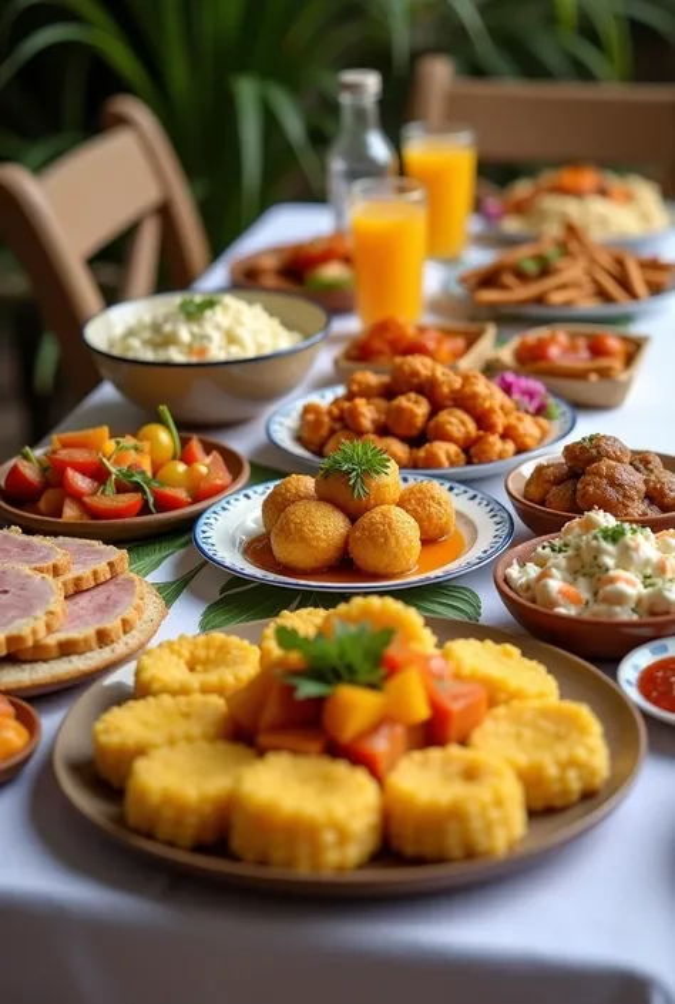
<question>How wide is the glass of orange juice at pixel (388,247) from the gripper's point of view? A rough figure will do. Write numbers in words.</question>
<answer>Seven centimetres.</answer>
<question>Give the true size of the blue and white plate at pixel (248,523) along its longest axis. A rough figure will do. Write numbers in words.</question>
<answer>Twenty-two centimetres.</answer>
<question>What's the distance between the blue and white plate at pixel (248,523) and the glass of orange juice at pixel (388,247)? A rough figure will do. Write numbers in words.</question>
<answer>Fifty-two centimetres.</answer>
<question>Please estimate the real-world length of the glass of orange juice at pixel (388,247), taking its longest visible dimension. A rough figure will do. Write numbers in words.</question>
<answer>Thirteen centimetres.</answer>
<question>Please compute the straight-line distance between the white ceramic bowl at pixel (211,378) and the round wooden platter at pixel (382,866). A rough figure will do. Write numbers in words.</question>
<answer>Sixty centimetres.</answer>
